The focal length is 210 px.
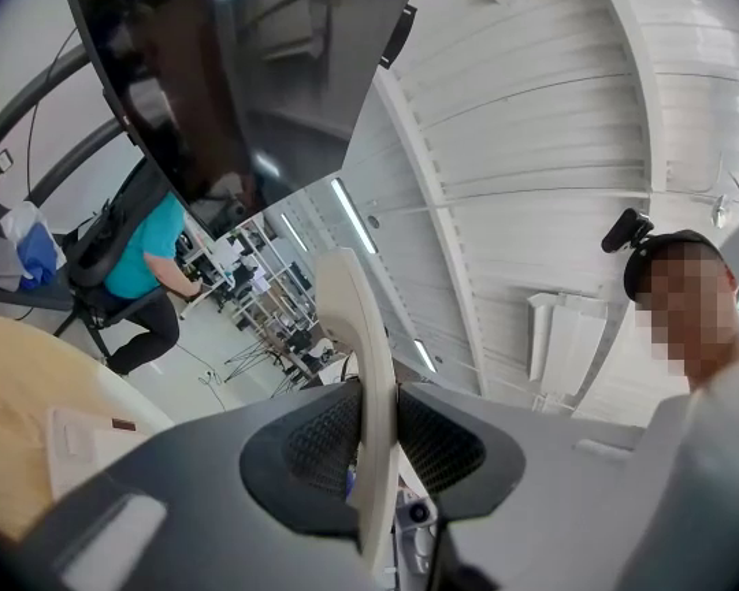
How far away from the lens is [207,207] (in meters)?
0.562

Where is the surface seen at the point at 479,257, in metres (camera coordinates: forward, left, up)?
(2.175, -1.271, 0.427)

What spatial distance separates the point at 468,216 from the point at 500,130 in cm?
90.3

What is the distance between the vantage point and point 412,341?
462.7cm

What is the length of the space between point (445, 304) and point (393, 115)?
2.720m

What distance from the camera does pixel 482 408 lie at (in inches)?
2.79

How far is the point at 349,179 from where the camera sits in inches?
113.97

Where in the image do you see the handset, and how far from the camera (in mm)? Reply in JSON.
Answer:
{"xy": [378, 413], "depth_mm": 101}

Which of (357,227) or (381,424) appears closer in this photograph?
(381,424)

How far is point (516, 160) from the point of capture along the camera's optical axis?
1.255 m

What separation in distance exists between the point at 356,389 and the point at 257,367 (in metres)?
3.918

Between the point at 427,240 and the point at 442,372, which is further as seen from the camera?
the point at 442,372

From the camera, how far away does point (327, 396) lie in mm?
90

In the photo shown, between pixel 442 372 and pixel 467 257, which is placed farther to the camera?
pixel 442 372

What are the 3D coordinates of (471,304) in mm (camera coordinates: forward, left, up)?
(2653, -1399, -133)

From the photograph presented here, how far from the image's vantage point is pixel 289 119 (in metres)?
0.487

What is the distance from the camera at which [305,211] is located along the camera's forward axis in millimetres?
4182

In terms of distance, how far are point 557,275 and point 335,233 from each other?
390.9 centimetres
